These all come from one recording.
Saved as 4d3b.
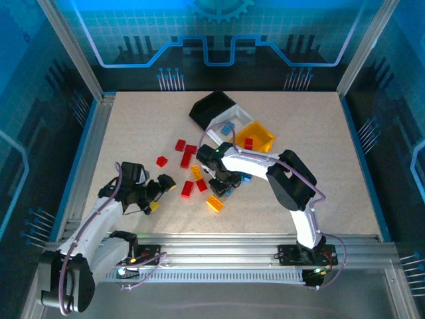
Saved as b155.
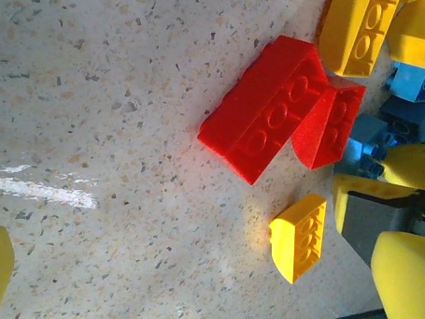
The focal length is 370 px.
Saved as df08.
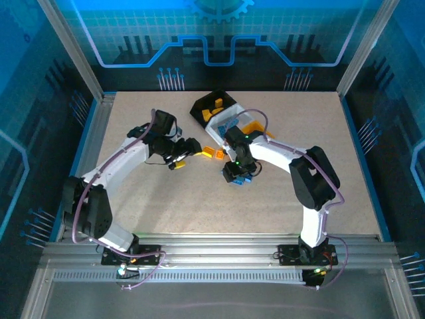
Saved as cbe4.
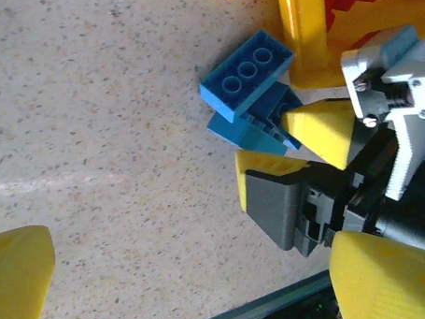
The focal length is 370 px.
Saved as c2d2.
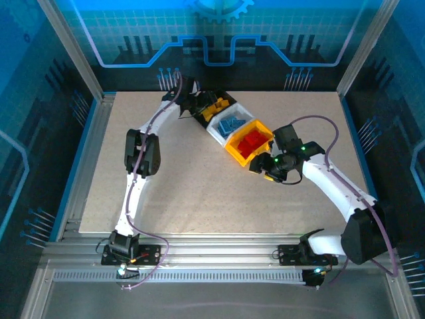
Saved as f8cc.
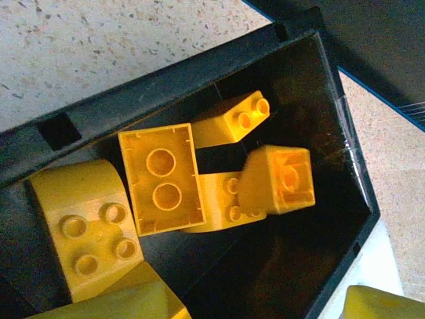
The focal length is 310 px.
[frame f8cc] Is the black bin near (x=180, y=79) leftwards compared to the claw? yes
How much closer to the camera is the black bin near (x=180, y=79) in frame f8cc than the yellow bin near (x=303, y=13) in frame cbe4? 155 mm
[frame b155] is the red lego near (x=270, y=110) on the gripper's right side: yes
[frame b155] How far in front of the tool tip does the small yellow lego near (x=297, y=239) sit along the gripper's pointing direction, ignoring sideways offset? 104 mm
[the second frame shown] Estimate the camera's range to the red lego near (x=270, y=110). 162 mm
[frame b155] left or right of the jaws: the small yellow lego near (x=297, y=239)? right
